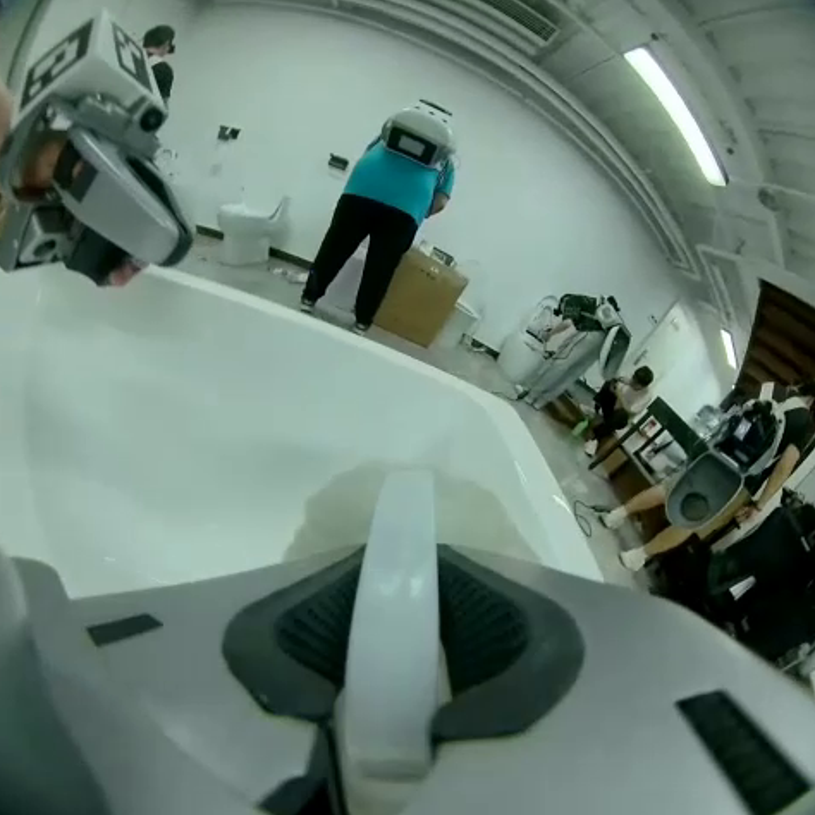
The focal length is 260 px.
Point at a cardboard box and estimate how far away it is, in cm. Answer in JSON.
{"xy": [420, 298], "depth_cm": 179.2}
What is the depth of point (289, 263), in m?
2.079
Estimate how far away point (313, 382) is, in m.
0.271
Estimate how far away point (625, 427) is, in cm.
224.1
